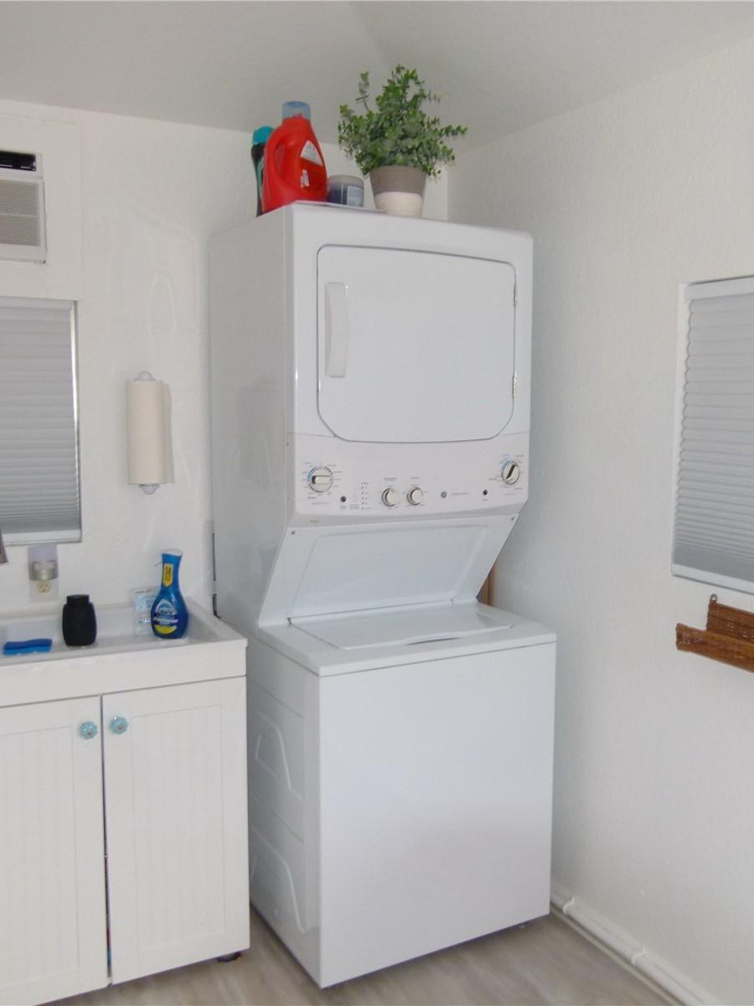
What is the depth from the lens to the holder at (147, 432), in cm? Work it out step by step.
Edges: (144, 372), (149, 493)
Physical size across the view ≈ 34.1 cm
Size in pixels = √((149 − 144)² + (493 − 372)²) = 121 px
Focal length ≈ 970 px
Depth = focal length × physical size ÷ size in pixels = 970 × 34.1 ÷ 121 = 273.4 cm
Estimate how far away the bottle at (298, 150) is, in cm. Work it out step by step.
Edges: (292, 101), (292, 204)
Physical size across the view ≈ 26.2 cm
Size in pixels = 204 − 101 = 103 px
Depth = focal length × physical size ÷ size in pixels = 970 × 26.2 ÷ 103 = 246.7 cm
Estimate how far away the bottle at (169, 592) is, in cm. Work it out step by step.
Edges: (169, 551), (169, 639)
Physical size across the view ≈ 22.8 cm
Size in pixels = 639 − 551 = 88 px
Depth = focal length × physical size ÷ size in pixels = 970 × 22.8 ÷ 88 = 251.3 cm
